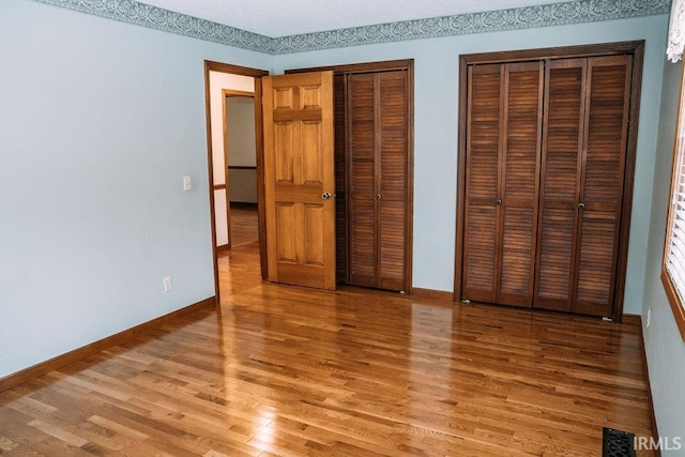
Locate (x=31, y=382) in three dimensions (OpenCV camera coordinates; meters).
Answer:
(-1.86, 0.92, 3.03)

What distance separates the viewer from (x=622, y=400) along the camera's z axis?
272cm

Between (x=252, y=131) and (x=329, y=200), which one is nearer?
(x=329, y=200)

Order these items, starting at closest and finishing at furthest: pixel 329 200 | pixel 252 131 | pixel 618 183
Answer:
pixel 618 183 → pixel 329 200 → pixel 252 131

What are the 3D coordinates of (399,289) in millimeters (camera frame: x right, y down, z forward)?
(536, 571, 4746)

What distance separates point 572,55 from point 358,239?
2.37m

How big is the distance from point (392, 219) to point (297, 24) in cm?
191

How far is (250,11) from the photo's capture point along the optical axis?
3887mm

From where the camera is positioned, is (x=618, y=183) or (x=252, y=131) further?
(x=252, y=131)

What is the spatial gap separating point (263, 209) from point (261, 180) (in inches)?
11.6

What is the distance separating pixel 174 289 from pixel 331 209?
1.54 metres

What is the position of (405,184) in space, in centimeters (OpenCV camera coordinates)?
(57, -40, 458)

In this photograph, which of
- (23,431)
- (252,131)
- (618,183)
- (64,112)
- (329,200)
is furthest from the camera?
(252,131)

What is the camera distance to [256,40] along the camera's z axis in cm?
473

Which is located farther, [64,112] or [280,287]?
[280,287]

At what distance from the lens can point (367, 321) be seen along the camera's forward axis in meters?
4.04

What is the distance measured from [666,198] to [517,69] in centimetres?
161

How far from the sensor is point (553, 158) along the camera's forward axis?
3959 mm

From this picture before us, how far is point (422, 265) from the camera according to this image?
4.62 m

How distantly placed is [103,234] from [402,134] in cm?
256

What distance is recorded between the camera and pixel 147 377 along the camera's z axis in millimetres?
3102

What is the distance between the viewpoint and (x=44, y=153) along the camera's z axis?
304 centimetres

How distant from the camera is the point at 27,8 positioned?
2.92 m
